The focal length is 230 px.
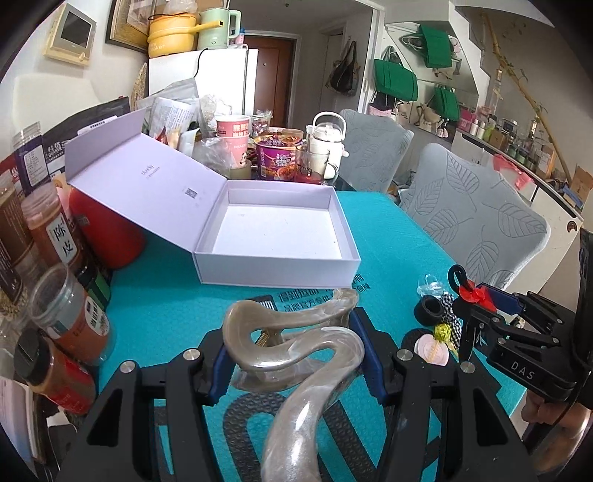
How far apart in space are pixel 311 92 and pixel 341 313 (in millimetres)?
3488

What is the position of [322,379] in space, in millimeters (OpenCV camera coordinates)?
(10, 46, 72)

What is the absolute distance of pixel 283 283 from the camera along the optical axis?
31.2cm

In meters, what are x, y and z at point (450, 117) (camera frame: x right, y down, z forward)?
(1.638, -1.412, 1.673)

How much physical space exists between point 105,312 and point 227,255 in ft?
0.70

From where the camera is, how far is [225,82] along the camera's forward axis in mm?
782

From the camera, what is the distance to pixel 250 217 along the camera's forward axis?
1.423ft

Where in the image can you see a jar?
[52,225]

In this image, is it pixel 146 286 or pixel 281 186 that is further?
pixel 281 186

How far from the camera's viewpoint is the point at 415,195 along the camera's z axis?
1.913 ft

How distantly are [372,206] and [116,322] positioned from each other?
55.4cm

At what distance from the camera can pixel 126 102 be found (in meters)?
0.27

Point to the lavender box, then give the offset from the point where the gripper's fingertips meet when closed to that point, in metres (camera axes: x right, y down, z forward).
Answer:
(277, 236), offset (-0.030, -0.060, 0.267)

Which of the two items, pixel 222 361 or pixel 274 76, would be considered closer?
pixel 222 361

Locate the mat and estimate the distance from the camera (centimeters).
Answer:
[166,307], 26.7 centimeters

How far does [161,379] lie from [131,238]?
328mm

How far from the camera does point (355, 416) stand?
188 millimetres

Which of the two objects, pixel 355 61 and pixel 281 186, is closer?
pixel 281 186

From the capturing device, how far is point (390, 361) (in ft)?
0.24

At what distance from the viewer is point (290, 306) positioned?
296 millimetres
